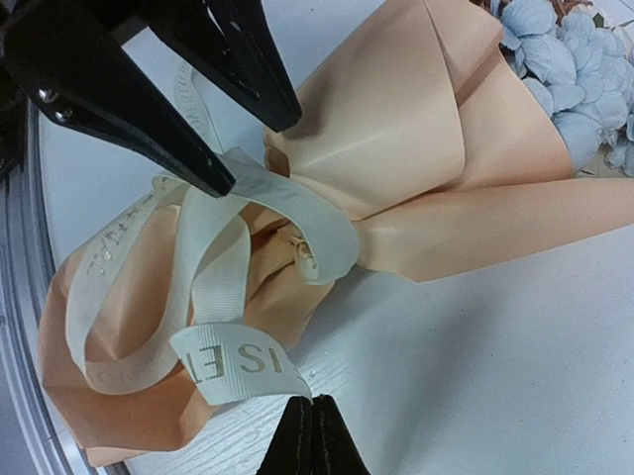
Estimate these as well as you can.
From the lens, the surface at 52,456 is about 178 millimetres away.
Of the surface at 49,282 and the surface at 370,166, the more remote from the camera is the surface at 49,282.
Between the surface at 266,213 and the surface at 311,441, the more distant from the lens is the surface at 266,213.
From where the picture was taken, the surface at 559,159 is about 131 millimetres away.
